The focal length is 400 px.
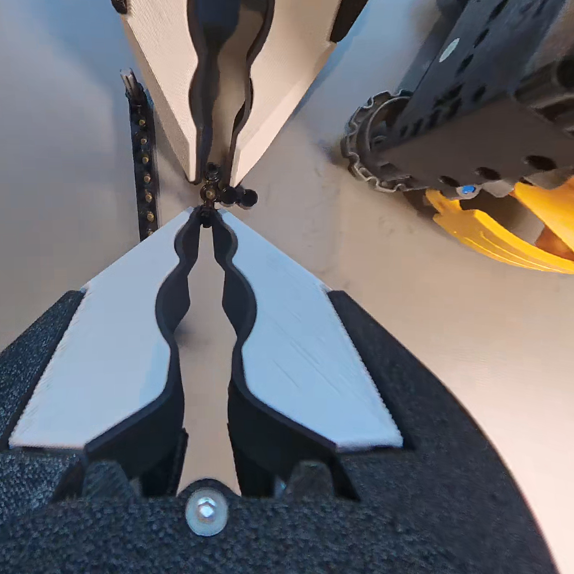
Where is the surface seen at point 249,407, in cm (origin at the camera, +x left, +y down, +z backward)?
(0.8, 2.1, -7.3)

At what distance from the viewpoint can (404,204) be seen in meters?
0.18

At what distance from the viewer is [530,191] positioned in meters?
0.13

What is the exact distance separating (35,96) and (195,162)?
78 millimetres

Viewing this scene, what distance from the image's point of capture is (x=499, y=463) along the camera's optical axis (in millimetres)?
71

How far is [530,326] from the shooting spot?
19.5cm

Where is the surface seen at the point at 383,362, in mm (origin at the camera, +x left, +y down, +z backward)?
(-17, 14, -84)

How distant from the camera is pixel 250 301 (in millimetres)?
96

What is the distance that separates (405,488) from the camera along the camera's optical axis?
65 millimetres

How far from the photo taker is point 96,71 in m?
0.15

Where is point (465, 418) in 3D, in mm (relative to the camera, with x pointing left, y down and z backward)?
(-28, 21, -77)

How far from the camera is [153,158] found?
0.16m

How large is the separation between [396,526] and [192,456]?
128 millimetres

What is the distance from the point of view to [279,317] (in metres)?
0.09

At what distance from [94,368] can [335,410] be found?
44 mm
